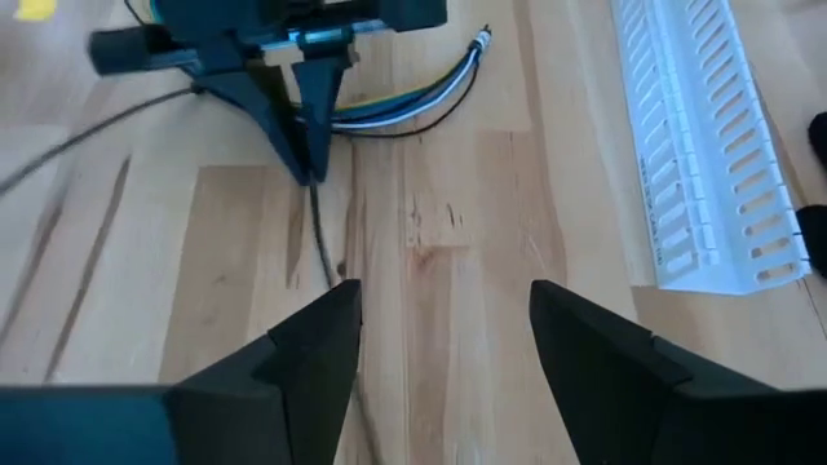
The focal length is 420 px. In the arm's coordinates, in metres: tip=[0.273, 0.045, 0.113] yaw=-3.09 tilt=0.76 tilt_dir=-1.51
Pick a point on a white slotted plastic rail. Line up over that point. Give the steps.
White slotted plastic rail: at (725, 233)
Going straight down, the gripper lands at: (434, 357)
Gap right in the image ≈ 0.158 m
Gap up in the image ≈ 0.063 m
Image right, in the arm's axes = (cos(yaw), sin(yaw)) = (cos(-3.09), sin(-3.09)) = (-0.999, -0.052)
Image up, in the arm's axes = (-sin(yaw), cos(yaw)) = (0.052, -0.999)
Move = gap right · image right + gap up · image up = 0.158 · (-0.999, -0.052) + 0.063 · (0.052, -0.999) = (-0.155, -0.071) m
New position = tip + move = (0.273, 0.045) + (-0.155, -0.071) = (0.118, -0.026) m
Length of the move = √((-0.155)² + (-0.071)²) = 0.170 m
Lined up before moving (within 0.02 m)? 0.170 ≥ 0.02, so no
